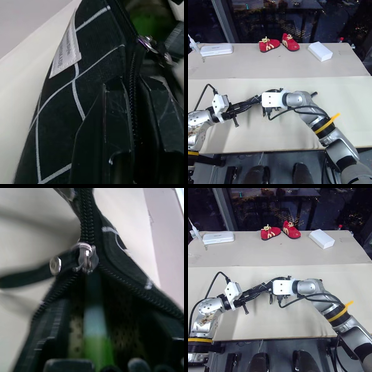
Input: Which is at a greater distance from the camera, the point at (41, 33) or the white label seen at (65, 50)?
Output: point at (41, 33)
Input: 100 millimetres — is the point at (174, 0) closer than that to the camera?
Output: no
Input: Next, the distance between the point at (79, 101) and the white label seen at (65, 50). Give it in mm. Number only.
Output: 43
Input: In this picture, how far from the camera is the point at (117, 42) in mm? Number only.
Output: 120
